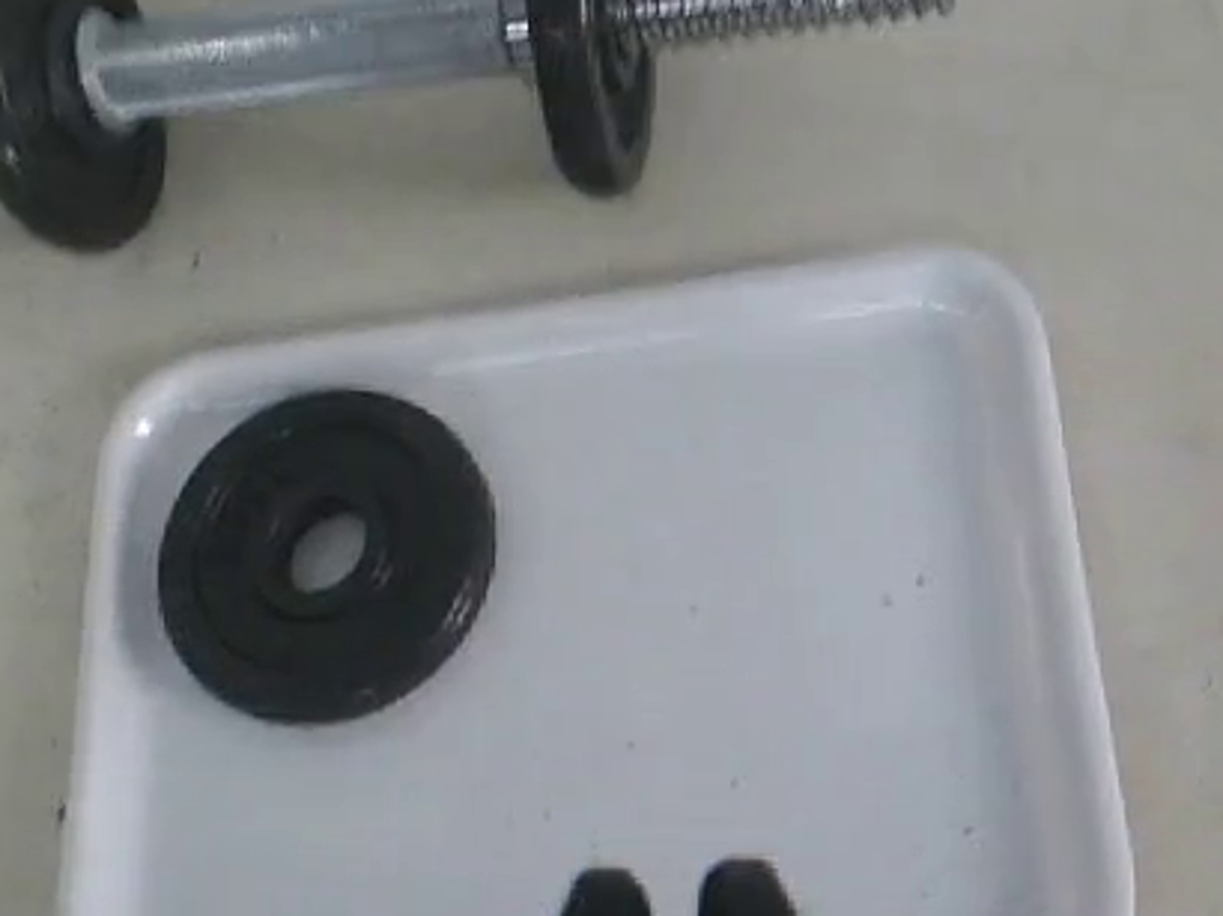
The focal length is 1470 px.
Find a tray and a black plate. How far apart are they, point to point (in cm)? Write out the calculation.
Tray: at (774, 610), depth ≈ 38.1 cm
Black plate: at (329, 550), depth ≈ 40.7 cm
Difference in the image plane ≈ 12.2 cm
Depth difference = 40.7 - 38.1 = 2.6 cm
Straight-line distance = √(difference in the image plane² + depth difference²) = √(12.2² + 2.6²) = 12.5 cm
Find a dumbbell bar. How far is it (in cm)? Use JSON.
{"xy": [299, 49], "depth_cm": 40.8}
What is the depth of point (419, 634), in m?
0.380
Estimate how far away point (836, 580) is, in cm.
38.1
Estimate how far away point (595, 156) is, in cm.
39.1
